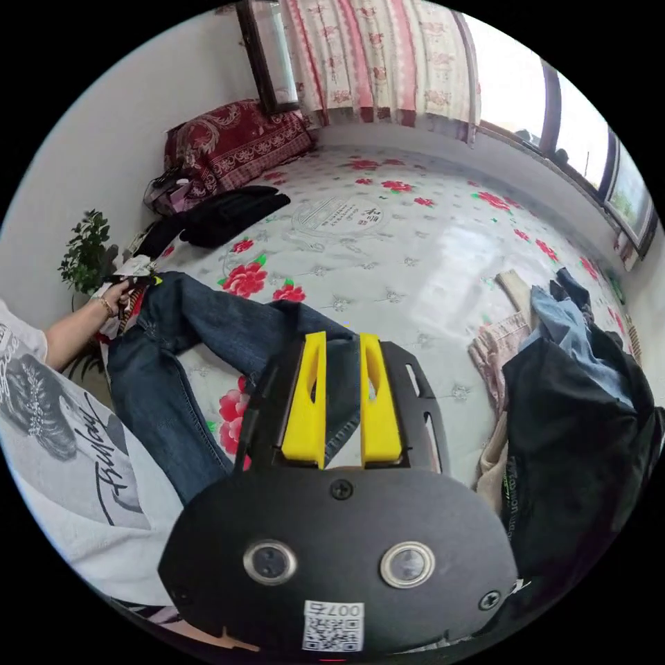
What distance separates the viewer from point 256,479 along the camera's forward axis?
0.047 meters

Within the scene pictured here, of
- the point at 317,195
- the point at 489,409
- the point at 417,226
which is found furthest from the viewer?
the point at 317,195

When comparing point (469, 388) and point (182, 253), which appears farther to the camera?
point (182, 253)

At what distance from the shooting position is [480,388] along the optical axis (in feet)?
1.115

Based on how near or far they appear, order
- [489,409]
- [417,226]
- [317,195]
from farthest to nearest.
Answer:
[317,195] > [417,226] > [489,409]

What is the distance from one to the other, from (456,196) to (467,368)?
3.196 feet

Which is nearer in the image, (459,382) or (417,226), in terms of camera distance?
(459,382)

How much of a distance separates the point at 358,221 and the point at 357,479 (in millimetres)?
771

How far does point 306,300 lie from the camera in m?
0.491

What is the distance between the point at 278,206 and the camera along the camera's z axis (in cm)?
75.6

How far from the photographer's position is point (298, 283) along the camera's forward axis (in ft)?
1.712

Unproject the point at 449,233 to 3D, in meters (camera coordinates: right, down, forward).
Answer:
(0.441, -0.389, 0.576)

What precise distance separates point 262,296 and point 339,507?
0.538m

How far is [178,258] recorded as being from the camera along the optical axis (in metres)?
0.717

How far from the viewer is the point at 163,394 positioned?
15.59 inches

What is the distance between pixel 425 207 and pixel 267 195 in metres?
0.705

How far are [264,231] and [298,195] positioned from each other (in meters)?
0.339

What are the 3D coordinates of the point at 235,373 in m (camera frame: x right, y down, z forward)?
(-0.217, 0.079, 0.416)

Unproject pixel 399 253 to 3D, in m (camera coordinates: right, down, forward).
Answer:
(0.214, -0.264, 0.540)

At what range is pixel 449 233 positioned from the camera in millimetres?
578

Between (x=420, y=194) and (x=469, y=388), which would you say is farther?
(x=420, y=194)

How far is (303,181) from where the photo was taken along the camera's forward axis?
922 mm

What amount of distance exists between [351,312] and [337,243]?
280 mm
